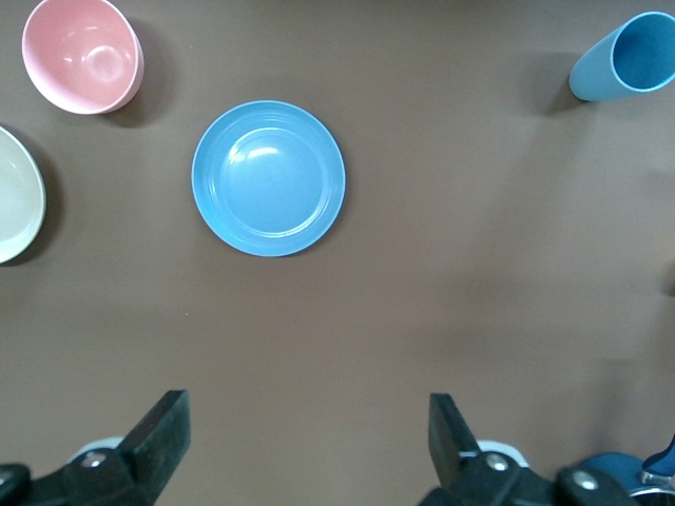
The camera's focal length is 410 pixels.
the blue plate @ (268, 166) in-plane TCP correction (cm; positive means right and down):
-8.1, -13.3
camera-to-blue plate distance (cm):
54.6
